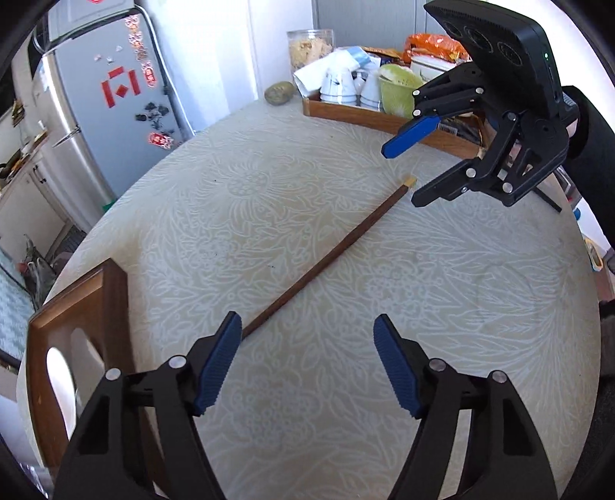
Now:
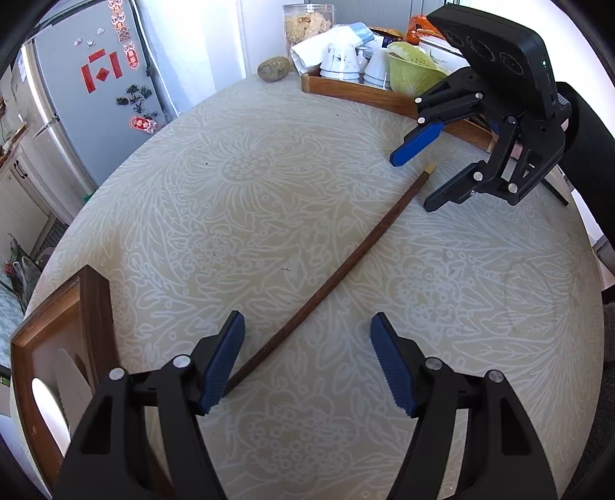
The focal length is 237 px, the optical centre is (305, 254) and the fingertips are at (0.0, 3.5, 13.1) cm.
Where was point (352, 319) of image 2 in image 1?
[322, 307]
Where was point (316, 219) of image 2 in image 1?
[302, 227]
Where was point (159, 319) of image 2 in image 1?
[167, 303]
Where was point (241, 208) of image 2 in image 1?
[241, 218]
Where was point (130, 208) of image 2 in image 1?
[149, 215]
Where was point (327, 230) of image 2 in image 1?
[309, 235]
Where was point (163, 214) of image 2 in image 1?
[177, 221]
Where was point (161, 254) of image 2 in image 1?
[173, 253]
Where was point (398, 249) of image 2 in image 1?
[370, 251]
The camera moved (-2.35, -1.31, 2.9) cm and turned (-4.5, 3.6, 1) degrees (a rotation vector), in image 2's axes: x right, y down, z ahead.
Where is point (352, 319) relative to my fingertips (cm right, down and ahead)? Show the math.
Match in image 1: (322, 307)
Lens distortion: small
Without the rotation = (322, 307) rotated by (4.5, -3.6, -1) degrees = (308, 287)
Disparity in x = 308 - 352 = -44 px
Pixels from centre = 308 - 305 = 3 px
Depth = (focal length × move right - pixels from centre × move ahead) / disparity = (237 × (-2.35) - 3 × 2.9) / (-44) = (-556.95 - 8.7) / (-44) = -565.65 / (-44) = 12.9 cm
Right of the camera ≈ 2.6 cm
Down from the camera ≈ 3.7 cm
From the fingertips = (right, down, depth) - fingertips = (2.6, 3.7, 12.9) - (0.0, 3.5, 13.1) = (2.6, 0.2, -0.2) cm
Would closing now pinch that exact spot? maybe
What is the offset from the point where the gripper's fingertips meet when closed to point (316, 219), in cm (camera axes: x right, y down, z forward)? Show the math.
Match in image 1: (302, 227)
Lens distortion: small
Without the rotation = (302, 227) rotated by (4.5, -3.6, -1) degrees = (286, 208)
Disparity in x = 286 - 316 = -30 px
Pixels from centre = 286 - 305 = -19 px
Depth = (focal length × move right - pixels from centre × move ahead) / disparity = (237 × (-2.35) - (-19) × 2.9) / (-30) = (-556.95 - (-55.1)) / (-30) = -501.85 / (-30) = 16.7 cm
Right of the camera = (x - centre x) × depth / focal length = (316 - 305) × 16.7 / 237 = 0.8 cm
Down from the camera = (y - centre y) × depth / focal length = (219 - 254) × 16.7 / 237 = -2.5 cm
From the fingertips = (right, down, depth) - fingertips = (0.8, -2.5, 16.7) - (0.0, 3.5, 13.1) = (0.8, -6.0, 3.6) cm
Would closing now pinch that exact spot? no
